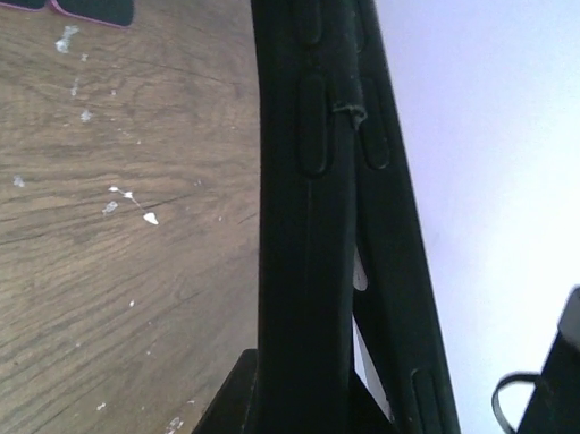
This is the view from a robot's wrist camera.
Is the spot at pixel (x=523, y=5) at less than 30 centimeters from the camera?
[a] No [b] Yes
[a] No
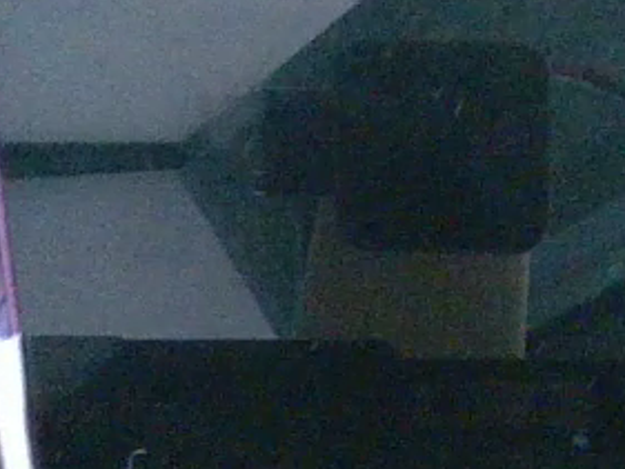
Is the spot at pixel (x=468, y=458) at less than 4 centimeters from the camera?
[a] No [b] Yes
[a] No
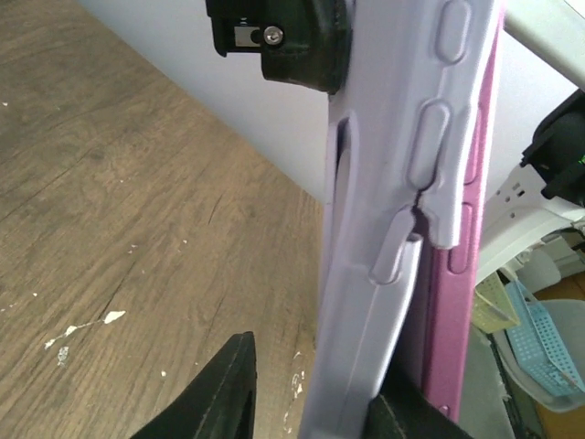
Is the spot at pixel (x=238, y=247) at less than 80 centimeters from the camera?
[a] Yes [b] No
[a] Yes
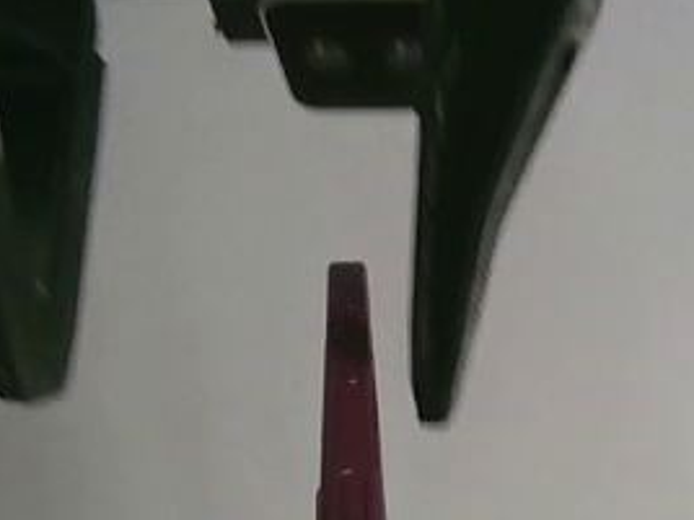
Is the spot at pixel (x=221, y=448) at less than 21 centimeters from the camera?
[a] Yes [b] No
[b] No
